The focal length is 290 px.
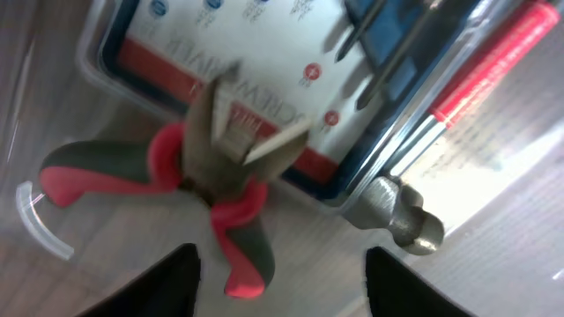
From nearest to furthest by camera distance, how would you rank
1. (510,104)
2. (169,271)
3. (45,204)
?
(169,271), (510,104), (45,204)

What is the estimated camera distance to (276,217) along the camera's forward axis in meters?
0.114

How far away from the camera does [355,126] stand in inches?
3.37

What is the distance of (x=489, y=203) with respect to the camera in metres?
0.109

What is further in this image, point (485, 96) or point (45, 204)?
point (45, 204)

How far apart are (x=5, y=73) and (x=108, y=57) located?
4.0cm

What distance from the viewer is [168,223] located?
0.392 feet

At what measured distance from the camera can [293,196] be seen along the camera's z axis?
0.109 metres

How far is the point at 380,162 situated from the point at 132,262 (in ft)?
0.389

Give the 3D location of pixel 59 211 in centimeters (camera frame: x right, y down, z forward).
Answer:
(-9.5, 2.2, 12.0)

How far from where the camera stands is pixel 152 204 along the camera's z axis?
0.116 m

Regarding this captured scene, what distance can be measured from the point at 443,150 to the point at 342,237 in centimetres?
5.1

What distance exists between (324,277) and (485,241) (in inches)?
2.69

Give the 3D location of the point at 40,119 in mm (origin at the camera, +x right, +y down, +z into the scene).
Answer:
(-88, -14, 102)

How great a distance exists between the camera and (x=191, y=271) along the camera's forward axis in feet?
0.289

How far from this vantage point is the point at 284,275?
0.423 ft

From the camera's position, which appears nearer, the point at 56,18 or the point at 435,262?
the point at 56,18

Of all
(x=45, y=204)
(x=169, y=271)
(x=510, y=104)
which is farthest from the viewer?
(x=45, y=204)

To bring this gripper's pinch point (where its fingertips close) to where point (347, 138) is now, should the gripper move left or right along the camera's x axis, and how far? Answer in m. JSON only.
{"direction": "right", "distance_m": 0.020}

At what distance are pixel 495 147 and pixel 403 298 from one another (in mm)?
68

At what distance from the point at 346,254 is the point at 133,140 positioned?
0.096 m

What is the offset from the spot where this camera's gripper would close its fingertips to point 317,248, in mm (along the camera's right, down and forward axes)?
(15, 4, 26)

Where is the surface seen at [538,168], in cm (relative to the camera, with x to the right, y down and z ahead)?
(9.1, 0.4, 10.2)

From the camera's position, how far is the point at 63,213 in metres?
0.120

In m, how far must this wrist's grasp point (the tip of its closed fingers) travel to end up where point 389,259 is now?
0.034

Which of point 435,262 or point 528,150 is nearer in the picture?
point 528,150

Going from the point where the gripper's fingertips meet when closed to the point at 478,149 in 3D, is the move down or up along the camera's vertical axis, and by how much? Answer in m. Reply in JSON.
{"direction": "up", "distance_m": 0.037}
